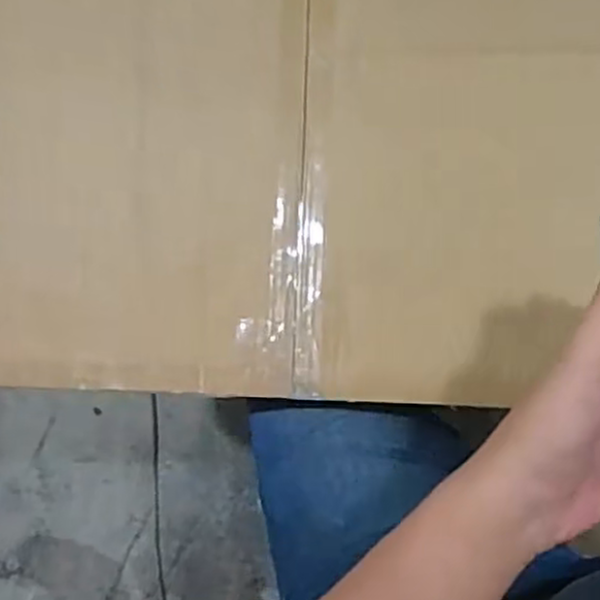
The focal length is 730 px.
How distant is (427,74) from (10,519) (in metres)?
1.227

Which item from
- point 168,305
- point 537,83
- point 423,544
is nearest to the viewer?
point 423,544

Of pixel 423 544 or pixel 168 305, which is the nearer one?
pixel 423 544

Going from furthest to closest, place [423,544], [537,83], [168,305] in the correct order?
[168,305], [537,83], [423,544]

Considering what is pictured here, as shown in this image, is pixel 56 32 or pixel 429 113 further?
pixel 56 32

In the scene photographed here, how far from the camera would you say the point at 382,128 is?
0.577 metres

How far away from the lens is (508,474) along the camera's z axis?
302 millimetres

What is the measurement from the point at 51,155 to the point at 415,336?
34.2 cm

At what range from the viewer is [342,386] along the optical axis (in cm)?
55.8

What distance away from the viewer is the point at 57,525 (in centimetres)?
142.9

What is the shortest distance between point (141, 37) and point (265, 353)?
11.05 inches

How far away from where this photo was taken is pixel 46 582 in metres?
1.431

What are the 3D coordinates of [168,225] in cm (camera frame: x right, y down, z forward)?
(-10.0, -5.8, 63.2)

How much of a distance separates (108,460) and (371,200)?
0.995m

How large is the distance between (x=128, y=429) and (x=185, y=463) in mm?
122

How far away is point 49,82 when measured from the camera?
666 mm

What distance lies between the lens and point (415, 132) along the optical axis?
1.888ft

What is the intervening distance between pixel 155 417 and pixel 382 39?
95.8 cm

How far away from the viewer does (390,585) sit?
12.70 inches

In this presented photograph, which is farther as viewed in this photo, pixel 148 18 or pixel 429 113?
pixel 148 18

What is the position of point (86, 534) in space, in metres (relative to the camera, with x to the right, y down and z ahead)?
(-0.373, 0.431, 1.411)

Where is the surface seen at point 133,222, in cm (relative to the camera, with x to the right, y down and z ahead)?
(-13.0, -6.1, 64.5)

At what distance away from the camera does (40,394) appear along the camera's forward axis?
56.52 inches
